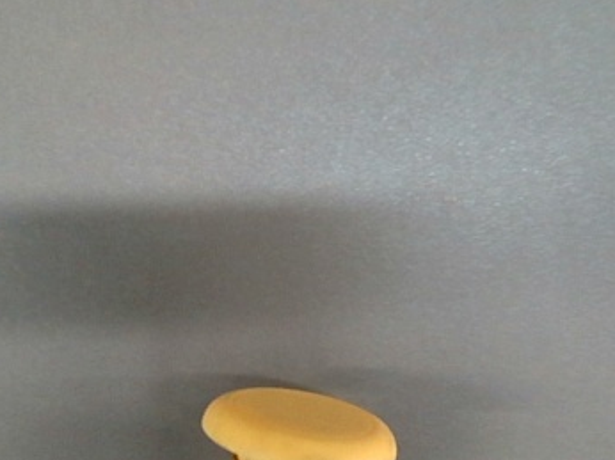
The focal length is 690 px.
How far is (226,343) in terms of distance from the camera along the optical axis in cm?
16.8

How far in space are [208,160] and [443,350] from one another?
74 mm

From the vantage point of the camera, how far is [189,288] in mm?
168

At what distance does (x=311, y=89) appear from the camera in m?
0.167

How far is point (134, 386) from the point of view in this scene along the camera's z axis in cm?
16.8

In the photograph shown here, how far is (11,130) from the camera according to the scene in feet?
0.543

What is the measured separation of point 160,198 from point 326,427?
6.9cm

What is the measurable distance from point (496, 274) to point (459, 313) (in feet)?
0.043

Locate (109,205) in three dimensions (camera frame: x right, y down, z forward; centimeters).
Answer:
(-4.8, -0.6, 16.7)

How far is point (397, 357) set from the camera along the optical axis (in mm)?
169

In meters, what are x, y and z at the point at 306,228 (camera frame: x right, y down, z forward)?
(0.000, 0.000, 0.168)

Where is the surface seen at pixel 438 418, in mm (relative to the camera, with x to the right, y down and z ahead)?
(33, 48, 170)

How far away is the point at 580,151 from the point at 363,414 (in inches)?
3.27

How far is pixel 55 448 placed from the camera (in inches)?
6.61

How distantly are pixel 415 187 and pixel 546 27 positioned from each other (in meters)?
0.048

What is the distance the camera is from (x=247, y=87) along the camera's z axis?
0.546 ft

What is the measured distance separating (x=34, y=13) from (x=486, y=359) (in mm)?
136

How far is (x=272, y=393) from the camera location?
0.487ft
